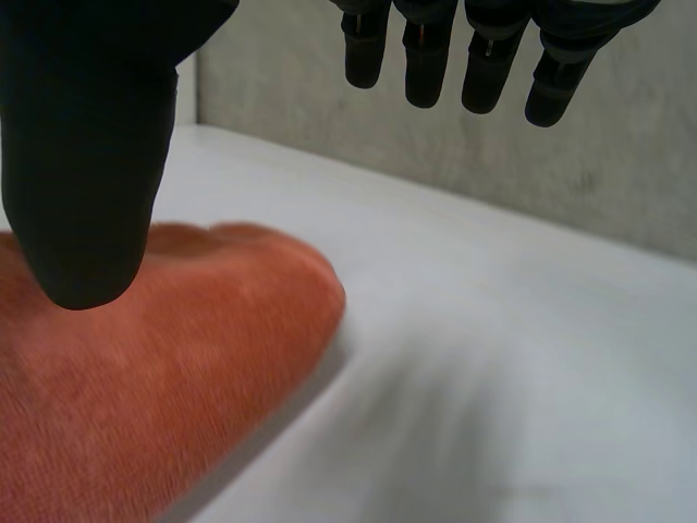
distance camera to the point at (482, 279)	426 millimetres
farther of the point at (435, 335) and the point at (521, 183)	the point at (521, 183)
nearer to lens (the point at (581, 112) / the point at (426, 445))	the point at (426, 445)
